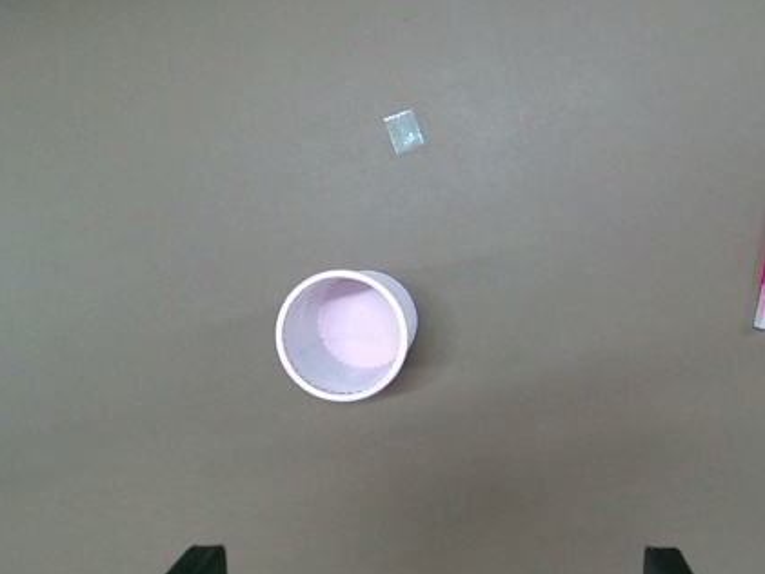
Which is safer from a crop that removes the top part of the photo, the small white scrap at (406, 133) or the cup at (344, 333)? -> the cup
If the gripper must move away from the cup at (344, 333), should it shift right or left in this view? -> right
